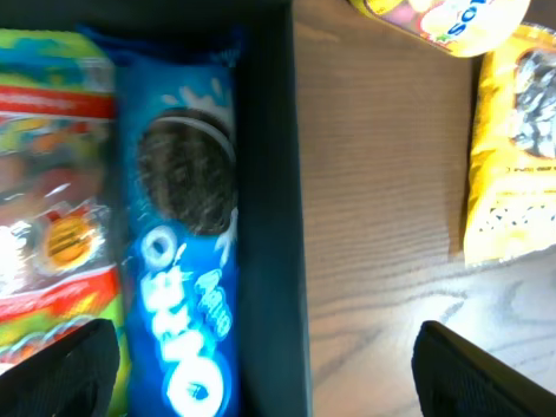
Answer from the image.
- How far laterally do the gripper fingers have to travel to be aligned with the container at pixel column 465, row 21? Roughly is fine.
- 11 cm right
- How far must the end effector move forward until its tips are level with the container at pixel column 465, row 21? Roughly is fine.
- about 16 cm
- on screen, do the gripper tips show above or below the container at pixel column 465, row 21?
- below
